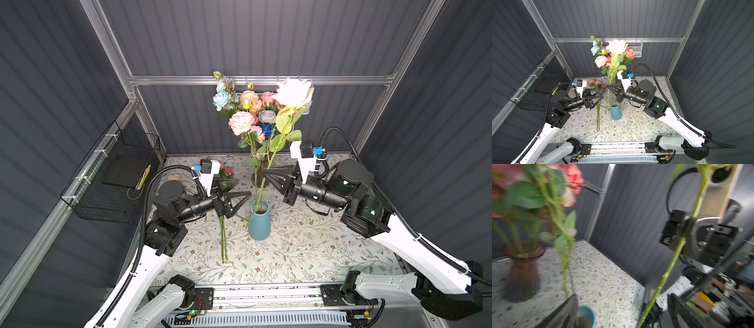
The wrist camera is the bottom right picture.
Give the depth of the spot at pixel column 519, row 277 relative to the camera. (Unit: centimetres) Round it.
31
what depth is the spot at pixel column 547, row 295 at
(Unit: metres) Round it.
0.41
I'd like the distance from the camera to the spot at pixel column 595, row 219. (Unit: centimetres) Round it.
89
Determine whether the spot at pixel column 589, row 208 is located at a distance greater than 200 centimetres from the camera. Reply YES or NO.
NO
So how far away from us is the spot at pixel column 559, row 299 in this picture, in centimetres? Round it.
42
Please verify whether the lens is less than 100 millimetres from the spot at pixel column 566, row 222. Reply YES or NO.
NO
